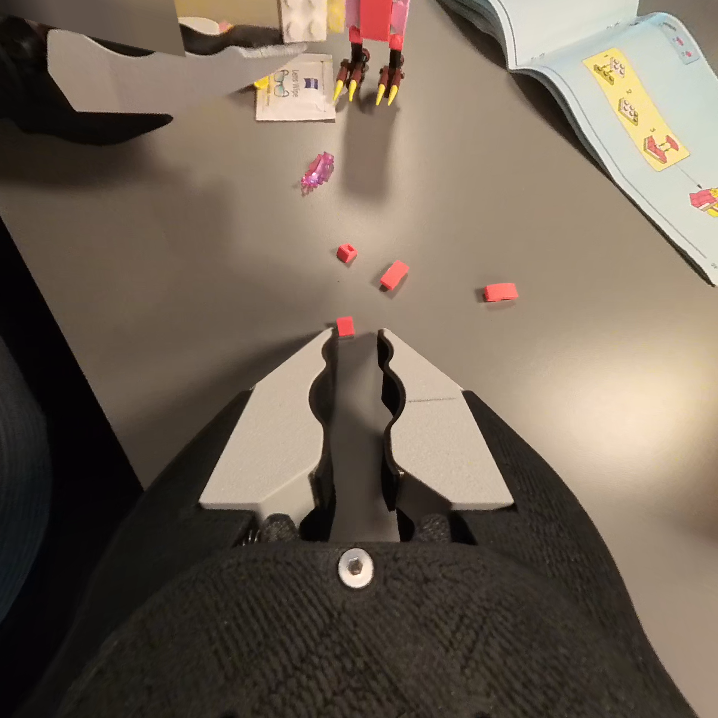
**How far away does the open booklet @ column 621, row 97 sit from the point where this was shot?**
199 millimetres

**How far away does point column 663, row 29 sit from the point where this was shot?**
212 millimetres

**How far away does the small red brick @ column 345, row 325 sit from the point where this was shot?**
156 millimetres

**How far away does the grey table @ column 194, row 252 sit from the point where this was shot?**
166 millimetres

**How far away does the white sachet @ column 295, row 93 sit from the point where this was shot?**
195 millimetres

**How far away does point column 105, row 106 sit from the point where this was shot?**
126 millimetres

